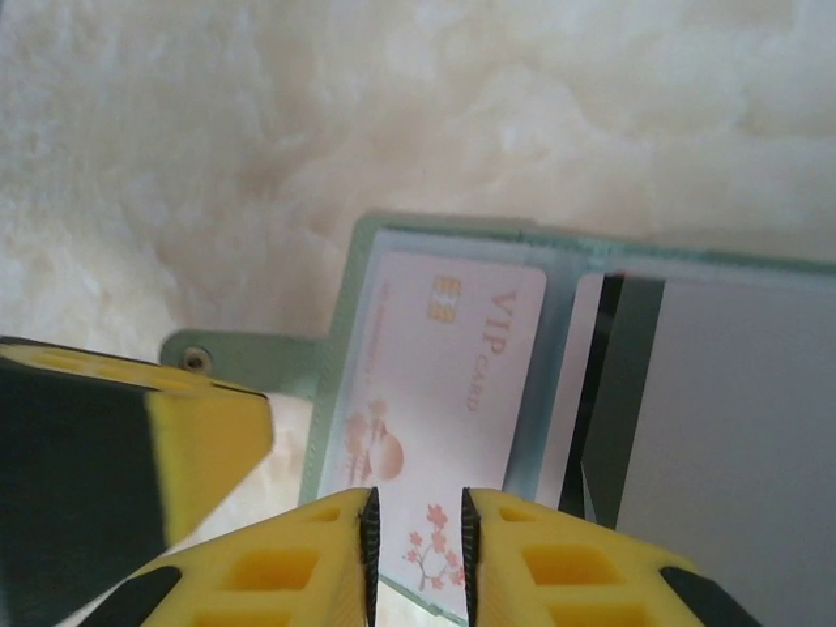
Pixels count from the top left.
Q1. Were the wrist camera rolled upside down about its lens axis, would the dark strip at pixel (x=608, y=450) show up to the right or left of the white credit card at pixel (x=427, y=405)? Format: JSON
A1. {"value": "left"}

Q2. Would a robot be mistaken if it reported that the white credit card at pixel (x=427, y=405) appears right of the dark strip in the camera image? Format: JSON
A2. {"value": "yes"}

